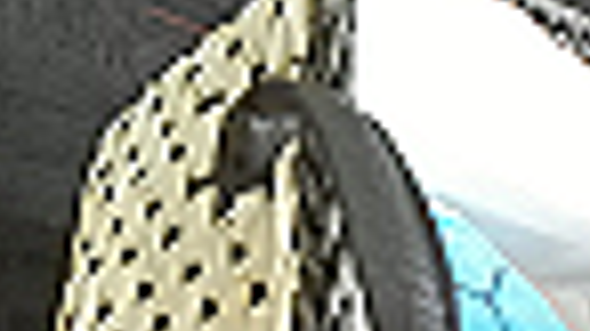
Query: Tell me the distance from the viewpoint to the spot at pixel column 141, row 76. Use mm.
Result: 931 mm
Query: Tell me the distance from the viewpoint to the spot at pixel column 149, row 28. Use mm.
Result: 955 mm
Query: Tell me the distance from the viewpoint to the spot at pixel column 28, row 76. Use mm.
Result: 837 mm
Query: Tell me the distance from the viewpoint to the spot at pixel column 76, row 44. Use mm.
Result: 884 mm
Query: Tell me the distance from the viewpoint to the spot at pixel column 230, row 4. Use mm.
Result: 1045 mm
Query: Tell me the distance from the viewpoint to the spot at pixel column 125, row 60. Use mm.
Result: 923 mm
